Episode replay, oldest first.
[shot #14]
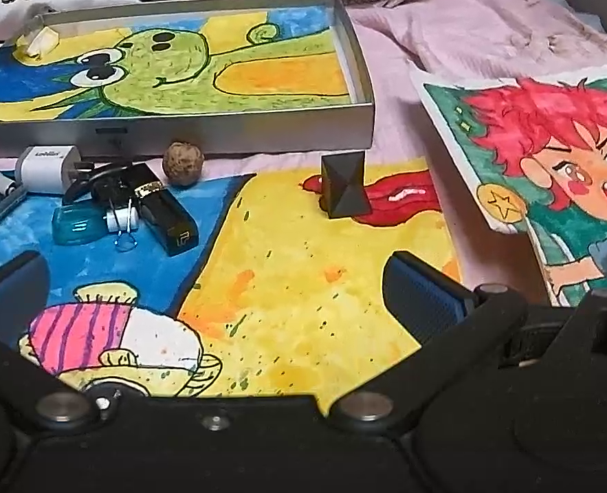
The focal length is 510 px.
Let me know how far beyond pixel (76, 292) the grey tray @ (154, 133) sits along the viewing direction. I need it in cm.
8.7 centimetres

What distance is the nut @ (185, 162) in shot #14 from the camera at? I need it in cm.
32.0 centimetres

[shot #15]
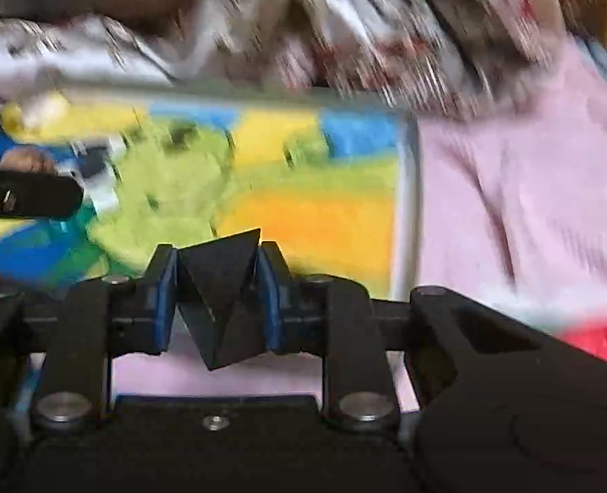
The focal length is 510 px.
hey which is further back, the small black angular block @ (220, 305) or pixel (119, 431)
The small black angular block @ (220, 305)

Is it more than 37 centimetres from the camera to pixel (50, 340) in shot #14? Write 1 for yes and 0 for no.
0

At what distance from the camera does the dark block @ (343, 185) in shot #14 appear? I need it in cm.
30.6 centimetres

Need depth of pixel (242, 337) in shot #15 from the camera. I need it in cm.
12.5 centimetres

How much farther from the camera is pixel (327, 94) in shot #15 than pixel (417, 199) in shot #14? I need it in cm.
14.2 centimetres

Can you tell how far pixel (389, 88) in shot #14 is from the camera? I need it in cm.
44.0 centimetres

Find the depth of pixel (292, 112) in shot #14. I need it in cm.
34.7 centimetres

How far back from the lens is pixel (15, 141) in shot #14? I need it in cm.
34.3 centimetres

